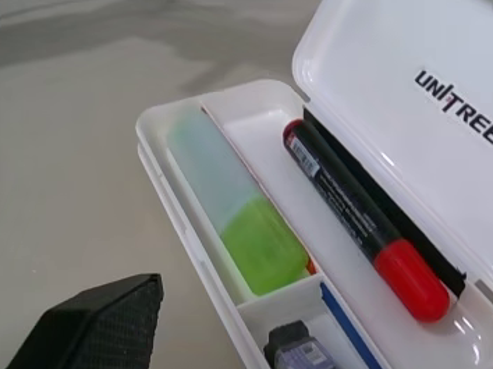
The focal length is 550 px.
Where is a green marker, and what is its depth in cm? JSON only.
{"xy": [268, 255], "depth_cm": 23.9}
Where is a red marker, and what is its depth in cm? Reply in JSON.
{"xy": [398, 262], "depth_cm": 22.8}
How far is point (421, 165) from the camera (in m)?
0.251
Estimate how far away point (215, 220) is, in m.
0.259
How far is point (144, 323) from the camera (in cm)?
9.0
